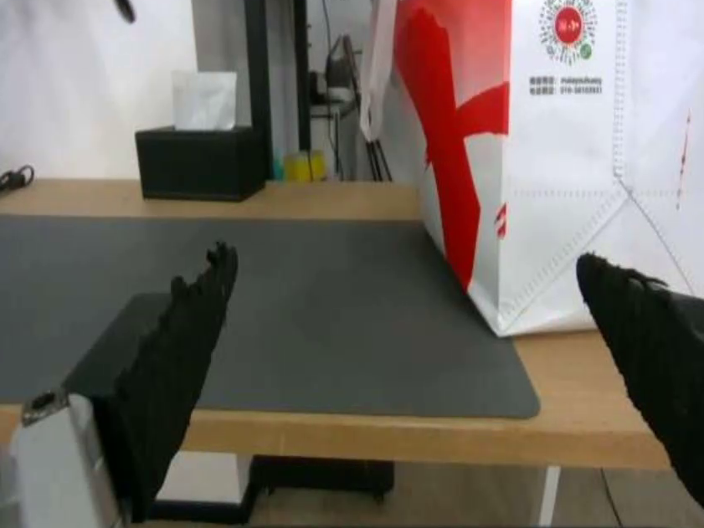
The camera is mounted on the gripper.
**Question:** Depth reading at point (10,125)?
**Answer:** 946 mm

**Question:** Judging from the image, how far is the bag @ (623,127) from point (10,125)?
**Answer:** 1180 mm

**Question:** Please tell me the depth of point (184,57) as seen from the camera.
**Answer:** 872 mm

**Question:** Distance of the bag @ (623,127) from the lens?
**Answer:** 309 mm

